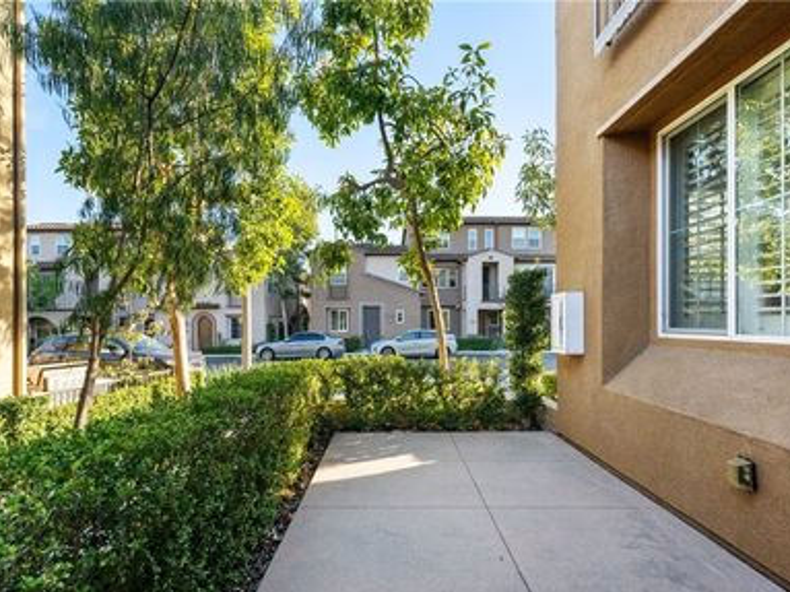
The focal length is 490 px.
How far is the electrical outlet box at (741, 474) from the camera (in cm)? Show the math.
Edge pixels: (743, 454), (743, 491)
Physical size ≈ 24.0 cm
Apparent size = 491 - 454 = 37 px
Depth = focal length × physical size / apparent size = 490 × 24.0 / 37 = 317.8 cm
